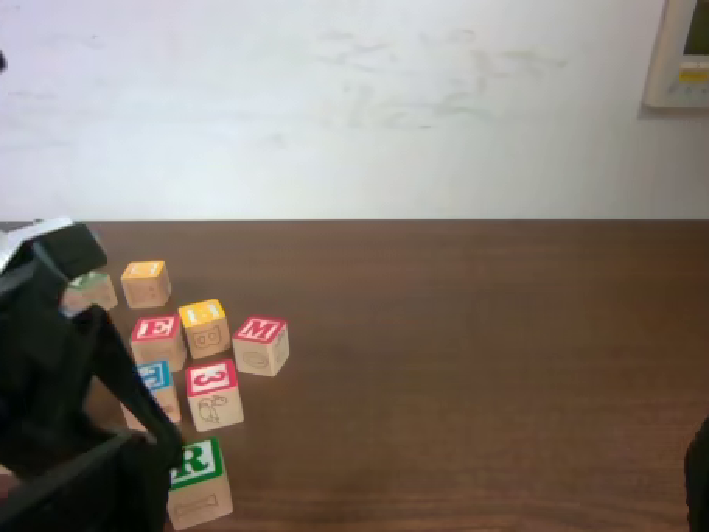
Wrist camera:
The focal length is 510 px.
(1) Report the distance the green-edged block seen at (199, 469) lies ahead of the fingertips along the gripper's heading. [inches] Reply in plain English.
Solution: In the gripper's forward direction, the gap from the tips to the green-edged block seen at (199, 469) measures 4.9 in.
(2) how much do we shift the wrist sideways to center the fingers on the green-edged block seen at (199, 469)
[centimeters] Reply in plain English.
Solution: In the left-right direction, the green-edged block seen at (199, 469) is displaced from the claw by 10.6 cm to the left.
